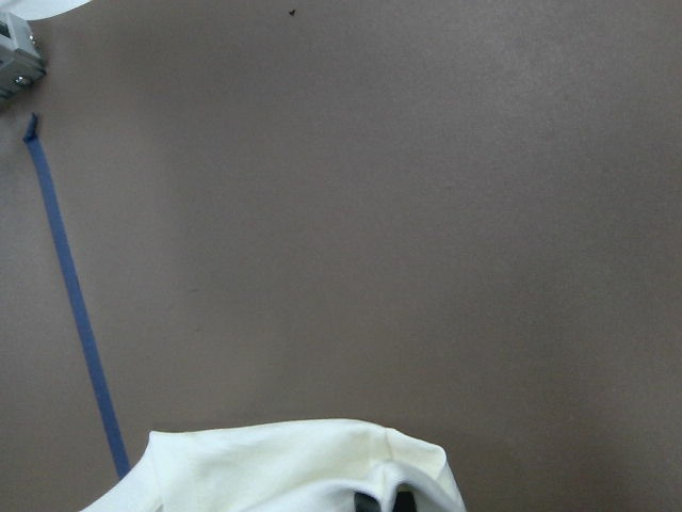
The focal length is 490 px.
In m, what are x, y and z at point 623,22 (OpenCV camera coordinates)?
(0.122, -0.100, 0.212)

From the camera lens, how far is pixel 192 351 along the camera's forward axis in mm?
271

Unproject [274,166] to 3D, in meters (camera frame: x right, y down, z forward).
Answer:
(-0.036, -0.047, 0.262)

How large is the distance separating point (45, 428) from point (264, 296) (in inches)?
6.67

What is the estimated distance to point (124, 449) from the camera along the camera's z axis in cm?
28.1

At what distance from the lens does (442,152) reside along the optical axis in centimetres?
23.4

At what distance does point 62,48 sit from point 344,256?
0.762ft

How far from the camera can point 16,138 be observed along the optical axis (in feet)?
1.054

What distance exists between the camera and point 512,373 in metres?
0.218

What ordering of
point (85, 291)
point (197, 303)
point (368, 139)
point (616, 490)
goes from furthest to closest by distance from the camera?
point (85, 291), point (197, 303), point (368, 139), point (616, 490)

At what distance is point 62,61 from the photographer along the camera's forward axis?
0.312 metres

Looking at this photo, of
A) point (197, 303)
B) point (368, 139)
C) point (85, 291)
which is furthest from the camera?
point (85, 291)

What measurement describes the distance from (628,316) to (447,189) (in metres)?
0.094

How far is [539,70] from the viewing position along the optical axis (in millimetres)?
222

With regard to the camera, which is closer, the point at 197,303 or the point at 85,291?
the point at 197,303

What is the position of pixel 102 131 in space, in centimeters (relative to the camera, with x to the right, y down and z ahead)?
(-14.6, -7.5, 29.9)

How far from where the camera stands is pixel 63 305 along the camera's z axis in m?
0.302

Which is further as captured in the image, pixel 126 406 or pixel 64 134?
pixel 64 134

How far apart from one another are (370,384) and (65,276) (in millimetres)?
201

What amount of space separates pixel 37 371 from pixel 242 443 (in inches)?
5.82

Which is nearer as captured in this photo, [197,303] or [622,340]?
[622,340]

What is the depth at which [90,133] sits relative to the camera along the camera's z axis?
0.993 ft

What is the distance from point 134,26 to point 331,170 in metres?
0.159
